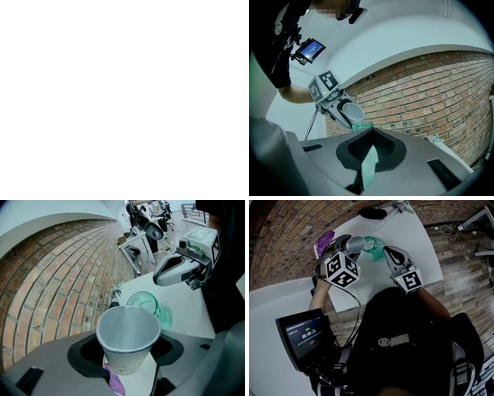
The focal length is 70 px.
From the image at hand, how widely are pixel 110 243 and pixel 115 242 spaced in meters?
0.332

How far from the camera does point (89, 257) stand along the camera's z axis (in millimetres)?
476

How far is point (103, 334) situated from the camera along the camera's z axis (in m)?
0.078

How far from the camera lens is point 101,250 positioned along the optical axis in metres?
0.647

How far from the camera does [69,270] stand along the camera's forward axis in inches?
12.69

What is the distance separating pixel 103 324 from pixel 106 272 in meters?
0.630

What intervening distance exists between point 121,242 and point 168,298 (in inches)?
56.92

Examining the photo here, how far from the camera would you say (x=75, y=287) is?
13.31 inches

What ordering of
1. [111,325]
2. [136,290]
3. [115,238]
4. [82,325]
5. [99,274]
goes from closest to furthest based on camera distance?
[111,325] → [82,325] → [136,290] → [99,274] → [115,238]

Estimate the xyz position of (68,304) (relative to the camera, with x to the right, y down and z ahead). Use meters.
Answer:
(-0.271, 0.032, 0.283)

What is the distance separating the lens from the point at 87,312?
1.197 ft

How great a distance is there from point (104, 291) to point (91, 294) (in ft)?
0.441

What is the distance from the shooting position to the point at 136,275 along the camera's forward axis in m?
1.561

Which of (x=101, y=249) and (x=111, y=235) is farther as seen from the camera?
(x=111, y=235)

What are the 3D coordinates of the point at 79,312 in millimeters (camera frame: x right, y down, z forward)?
(-231, 78, 321)

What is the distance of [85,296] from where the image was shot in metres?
0.380

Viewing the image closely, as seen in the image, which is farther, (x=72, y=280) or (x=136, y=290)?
(x=136, y=290)

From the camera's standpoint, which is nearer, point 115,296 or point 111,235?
point 115,296

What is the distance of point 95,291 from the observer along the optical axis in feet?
1.489

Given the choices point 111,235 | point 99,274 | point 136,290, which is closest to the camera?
point 136,290

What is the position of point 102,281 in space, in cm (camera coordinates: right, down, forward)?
(-17.2, -13.7, 54.2)

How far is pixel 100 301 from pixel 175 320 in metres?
0.465

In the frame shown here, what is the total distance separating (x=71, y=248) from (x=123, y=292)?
1.667 feet
